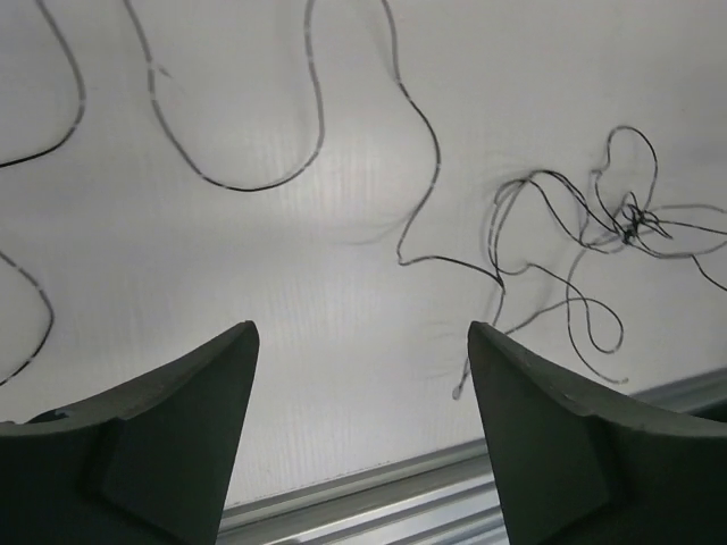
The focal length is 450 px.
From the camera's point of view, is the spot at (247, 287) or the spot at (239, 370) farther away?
the spot at (247, 287)
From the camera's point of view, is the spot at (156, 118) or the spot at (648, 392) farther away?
the spot at (648, 392)
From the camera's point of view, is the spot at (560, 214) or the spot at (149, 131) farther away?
the spot at (560, 214)
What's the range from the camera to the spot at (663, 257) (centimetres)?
39.4 centimeters
